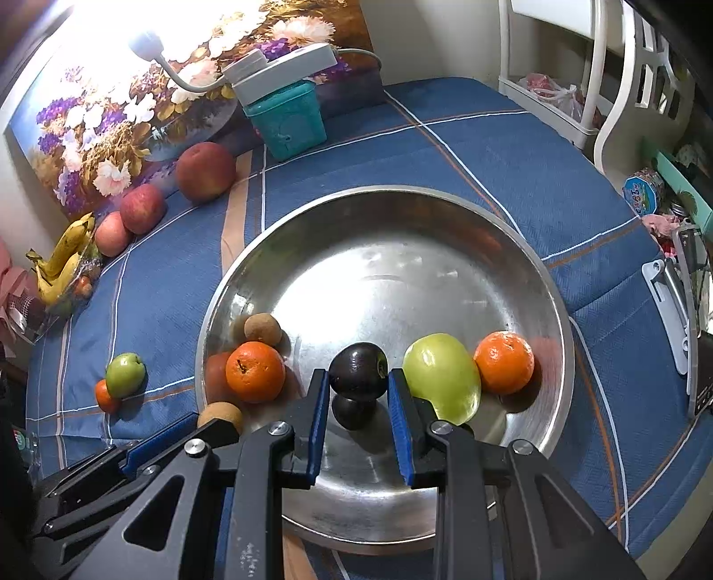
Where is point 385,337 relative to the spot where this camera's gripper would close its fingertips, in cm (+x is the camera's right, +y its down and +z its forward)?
(1.9, -1.6, 4.7)

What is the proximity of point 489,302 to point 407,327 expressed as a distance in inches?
2.32

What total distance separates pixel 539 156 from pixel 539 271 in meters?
0.195

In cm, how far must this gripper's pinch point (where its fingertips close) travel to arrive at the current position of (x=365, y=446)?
5.2

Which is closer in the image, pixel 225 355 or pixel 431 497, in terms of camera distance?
pixel 431 497

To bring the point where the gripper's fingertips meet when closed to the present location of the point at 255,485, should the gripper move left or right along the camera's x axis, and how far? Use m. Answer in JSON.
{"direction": "left", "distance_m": 0.026}

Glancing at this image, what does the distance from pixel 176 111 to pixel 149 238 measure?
0.611 ft

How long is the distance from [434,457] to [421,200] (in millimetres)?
165

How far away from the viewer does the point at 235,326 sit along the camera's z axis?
184 mm

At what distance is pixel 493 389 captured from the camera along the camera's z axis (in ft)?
0.425

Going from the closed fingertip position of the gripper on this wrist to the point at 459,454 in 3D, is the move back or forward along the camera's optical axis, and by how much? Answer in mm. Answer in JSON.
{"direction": "back", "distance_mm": 64}

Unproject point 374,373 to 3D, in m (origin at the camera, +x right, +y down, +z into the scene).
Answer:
(0.009, 0.029, 0.117)

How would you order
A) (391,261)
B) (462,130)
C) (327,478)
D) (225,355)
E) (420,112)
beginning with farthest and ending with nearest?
(420,112), (462,130), (391,261), (225,355), (327,478)

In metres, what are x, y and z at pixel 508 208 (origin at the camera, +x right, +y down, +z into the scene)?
(0.131, -0.084, 0.197)

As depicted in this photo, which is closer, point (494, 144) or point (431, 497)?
point (431, 497)

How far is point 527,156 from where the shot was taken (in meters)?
0.222

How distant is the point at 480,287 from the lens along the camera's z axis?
173 mm

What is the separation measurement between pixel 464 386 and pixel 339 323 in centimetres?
9.6

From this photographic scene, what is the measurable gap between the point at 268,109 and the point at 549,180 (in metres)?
0.300

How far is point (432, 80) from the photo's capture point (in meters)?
0.341

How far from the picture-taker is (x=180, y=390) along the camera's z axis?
0.616 feet

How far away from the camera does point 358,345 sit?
125mm

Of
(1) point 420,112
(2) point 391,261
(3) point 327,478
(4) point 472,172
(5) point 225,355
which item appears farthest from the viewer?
(1) point 420,112

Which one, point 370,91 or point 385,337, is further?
point 370,91

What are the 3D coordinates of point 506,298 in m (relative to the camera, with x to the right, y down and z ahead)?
(0.099, -0.005, 0.160)

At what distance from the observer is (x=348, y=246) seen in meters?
0.207

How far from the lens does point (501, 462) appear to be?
0.209 feet
